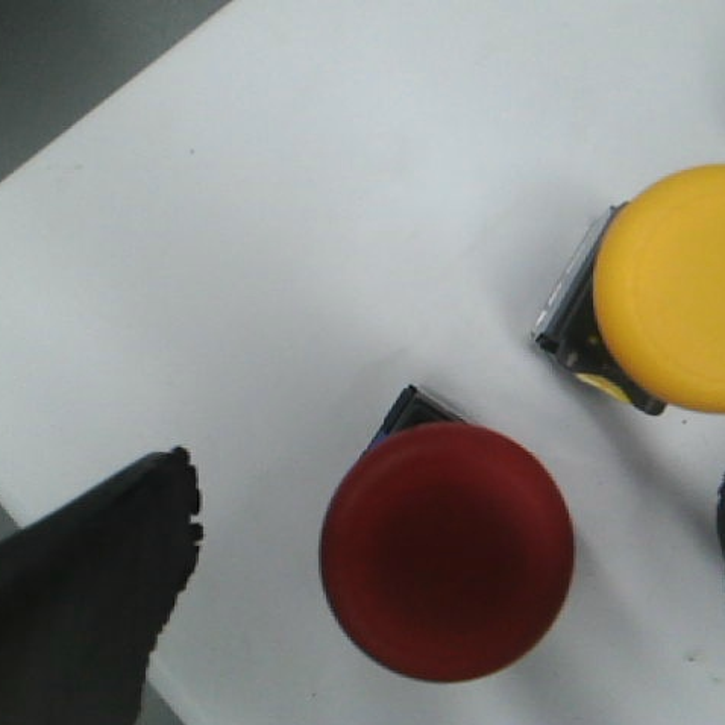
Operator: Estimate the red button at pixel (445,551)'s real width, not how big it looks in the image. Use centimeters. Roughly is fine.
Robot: I'd estimate 4cm.
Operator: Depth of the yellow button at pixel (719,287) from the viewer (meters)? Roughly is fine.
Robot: Roughly 0.11m.
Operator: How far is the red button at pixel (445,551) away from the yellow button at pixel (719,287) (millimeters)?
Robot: Close to 57mm.
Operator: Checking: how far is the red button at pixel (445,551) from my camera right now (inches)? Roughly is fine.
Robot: I'd estimate 4in.
